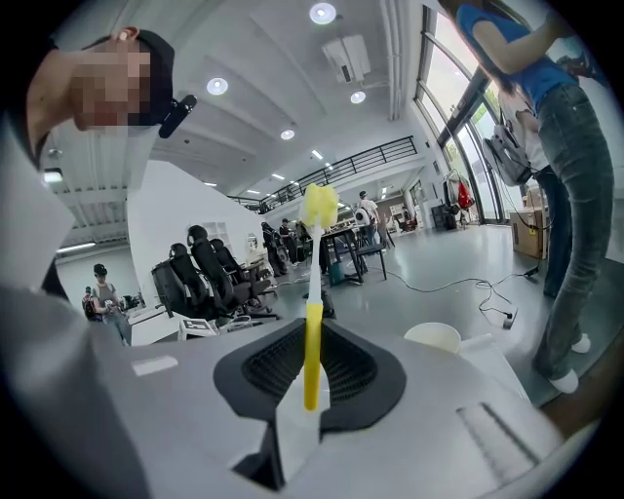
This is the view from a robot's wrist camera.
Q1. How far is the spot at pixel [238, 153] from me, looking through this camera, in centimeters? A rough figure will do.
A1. About 583 centimeters from the camera.

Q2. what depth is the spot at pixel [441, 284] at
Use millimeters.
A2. Roughly 1149 millimeters from the viewpoint.

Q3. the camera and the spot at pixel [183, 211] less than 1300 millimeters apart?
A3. No.

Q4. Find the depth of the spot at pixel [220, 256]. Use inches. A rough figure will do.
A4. 68 inches from the camera.

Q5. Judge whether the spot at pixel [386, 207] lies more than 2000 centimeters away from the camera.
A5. No.

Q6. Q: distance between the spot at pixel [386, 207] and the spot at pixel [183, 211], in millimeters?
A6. Just about 7828 millimeters.

